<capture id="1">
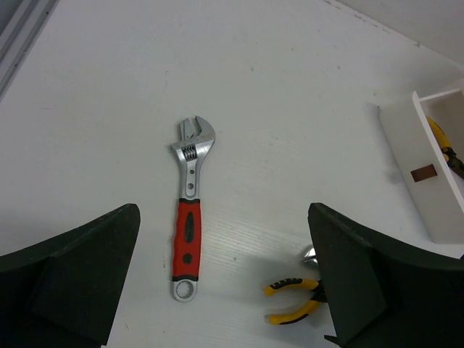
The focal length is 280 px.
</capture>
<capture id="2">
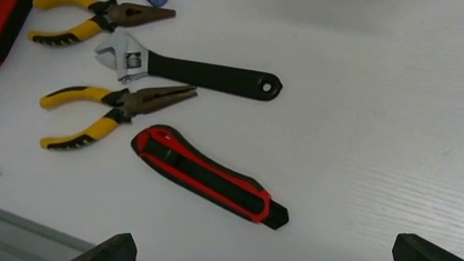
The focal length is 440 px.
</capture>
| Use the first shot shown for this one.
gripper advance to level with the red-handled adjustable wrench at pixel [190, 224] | 106 mm |
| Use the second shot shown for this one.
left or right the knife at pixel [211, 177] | left |
